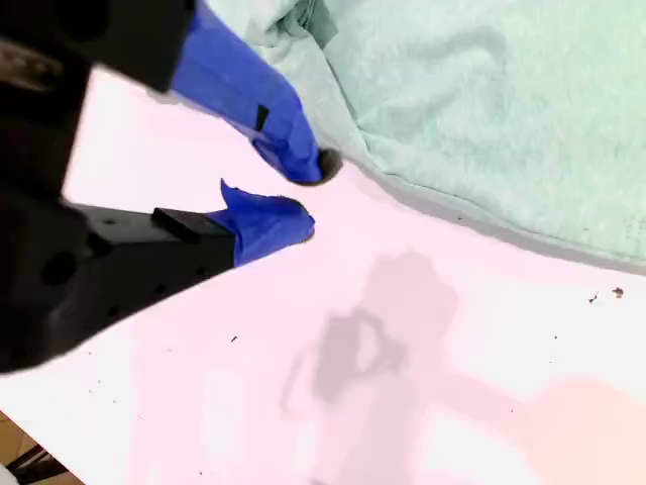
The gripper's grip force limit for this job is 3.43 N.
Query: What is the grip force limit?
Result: 3.43 N
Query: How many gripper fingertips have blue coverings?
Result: Two gripper fingertips have blue coverings.
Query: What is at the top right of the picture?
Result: It is a piece of pale green fabric, possibly a garment.
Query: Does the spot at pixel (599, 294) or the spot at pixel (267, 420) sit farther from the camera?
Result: The spot at pixel (267, 420).
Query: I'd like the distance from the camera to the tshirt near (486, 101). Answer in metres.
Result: 0.146 m.
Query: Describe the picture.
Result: A black gripper with blue-covered tips is next to pale green fabric on a white, pinkish surface with shadows and small dark specks.
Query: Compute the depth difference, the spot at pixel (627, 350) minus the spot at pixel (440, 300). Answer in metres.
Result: -0.038 m.
